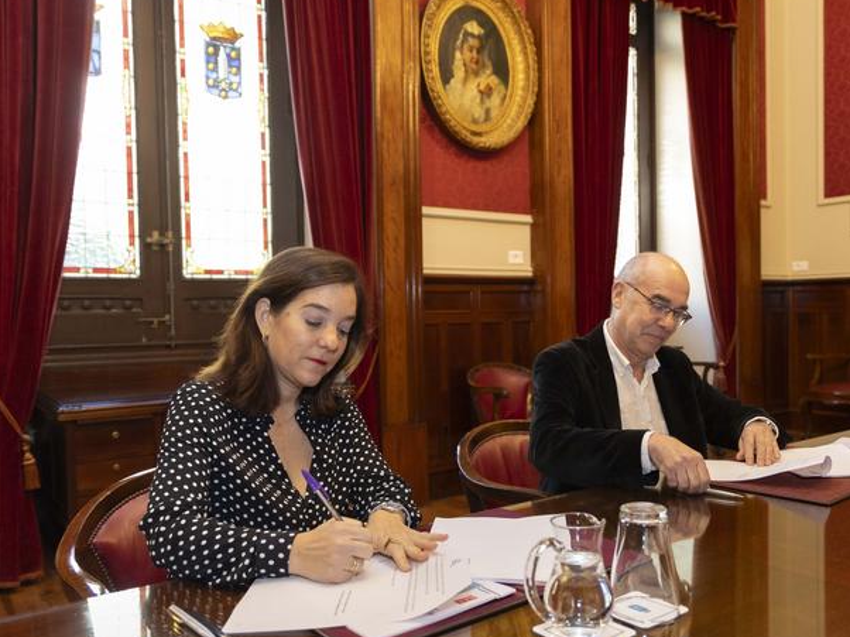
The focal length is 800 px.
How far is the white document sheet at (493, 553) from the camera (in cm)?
135.4
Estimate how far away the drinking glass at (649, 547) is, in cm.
104.3
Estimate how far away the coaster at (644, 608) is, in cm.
103.1
